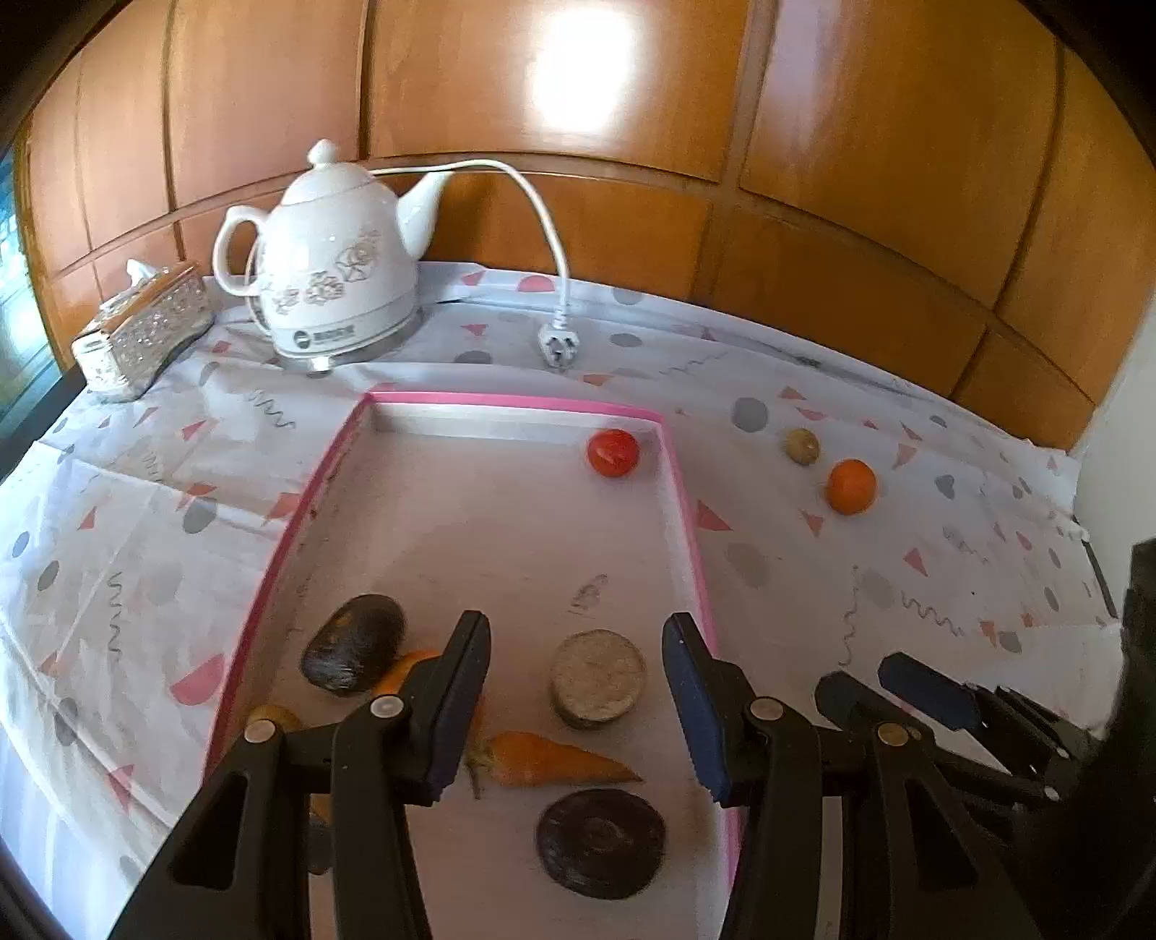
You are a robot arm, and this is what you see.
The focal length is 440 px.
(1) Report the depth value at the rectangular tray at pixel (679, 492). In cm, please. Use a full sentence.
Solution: Seen from the camera, the rectangular tray at pixel (679, 492) lies at a depth of 21.8 centimetres.
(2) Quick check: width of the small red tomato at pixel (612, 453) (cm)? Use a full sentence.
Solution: The width of the small red tomato at pixel (612, 453) is 3.1 centimetres.
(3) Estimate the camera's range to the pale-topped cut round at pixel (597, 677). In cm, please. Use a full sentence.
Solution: Along the camera's viewing axis, the pale-topped cut round at pixel (597, 677) is 15.0 centimetres out.
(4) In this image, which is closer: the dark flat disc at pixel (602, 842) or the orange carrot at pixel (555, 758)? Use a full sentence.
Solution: Measured from the camera, the closer of the dark flat disc at pixel (602, 842) and the orange carrot at pixel (555, 758) is the dark flat disc.
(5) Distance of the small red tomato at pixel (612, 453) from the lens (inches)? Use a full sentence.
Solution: Measured from the camera, the small red tomato at pixel (612, 453) is 9.7 inches away.
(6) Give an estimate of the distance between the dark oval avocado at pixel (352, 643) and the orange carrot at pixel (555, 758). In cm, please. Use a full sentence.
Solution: A straight line from the dark oval avocado at pixel (352, 643) to the orange carrot at pixel (555, 758) would be 8.3 centimetres long.
